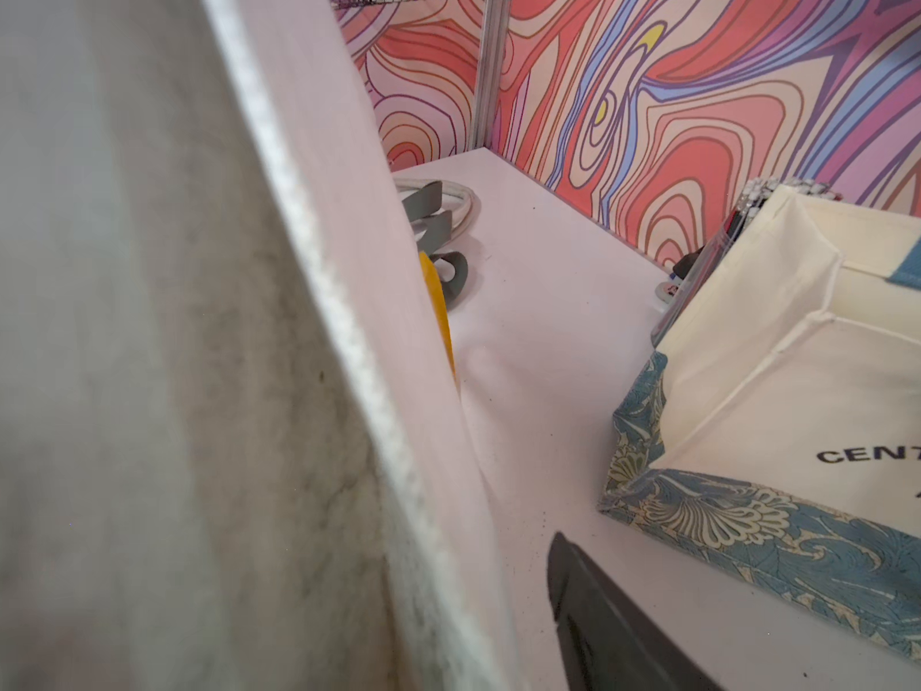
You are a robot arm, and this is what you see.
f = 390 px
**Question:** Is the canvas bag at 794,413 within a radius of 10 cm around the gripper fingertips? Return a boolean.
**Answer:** false

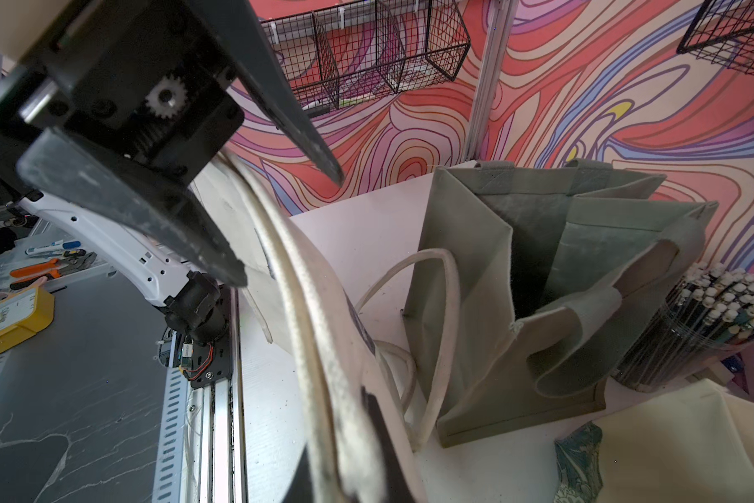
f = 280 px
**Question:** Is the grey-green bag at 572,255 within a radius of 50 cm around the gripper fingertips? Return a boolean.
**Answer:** true

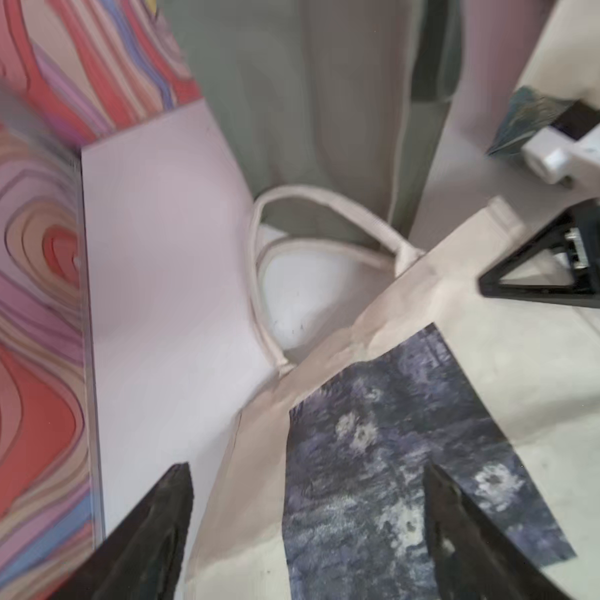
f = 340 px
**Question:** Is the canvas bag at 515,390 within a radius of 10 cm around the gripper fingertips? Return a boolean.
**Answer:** false

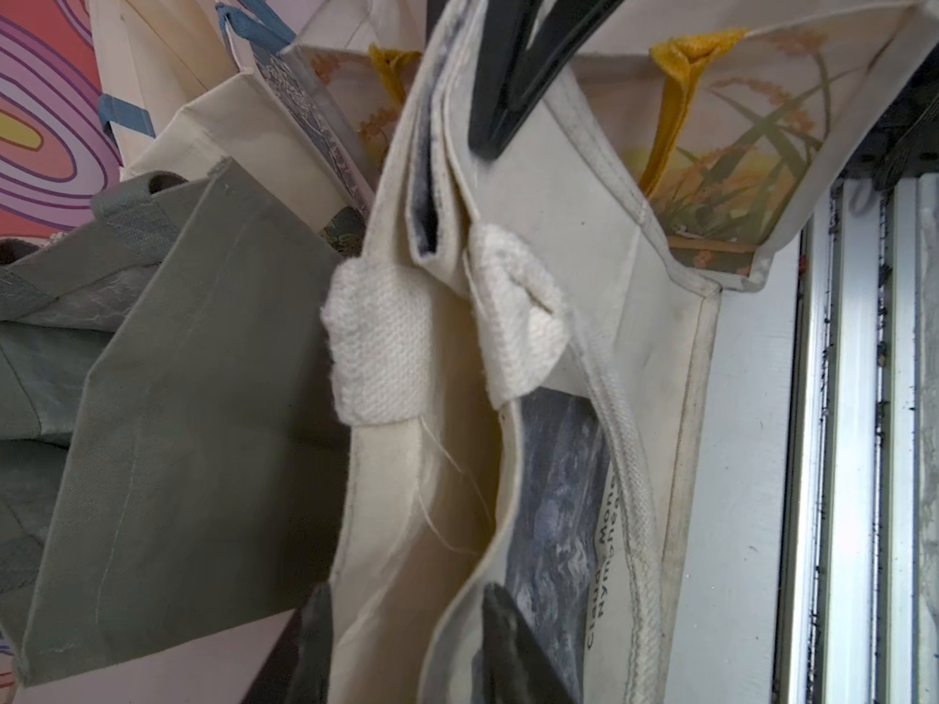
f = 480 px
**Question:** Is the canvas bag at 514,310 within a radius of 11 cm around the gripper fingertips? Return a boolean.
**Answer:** true

